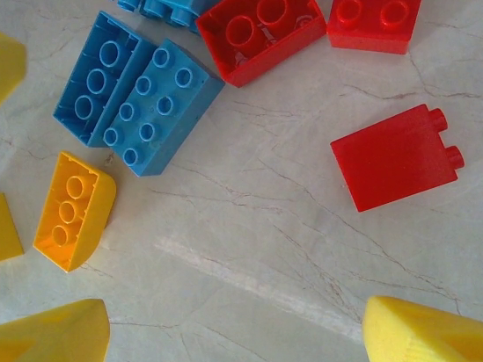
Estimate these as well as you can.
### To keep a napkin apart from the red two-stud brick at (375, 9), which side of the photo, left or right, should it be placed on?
Left.

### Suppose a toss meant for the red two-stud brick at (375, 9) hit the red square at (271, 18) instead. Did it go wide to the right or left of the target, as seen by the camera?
Left.

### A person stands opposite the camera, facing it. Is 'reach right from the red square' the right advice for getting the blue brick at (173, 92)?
Yes.

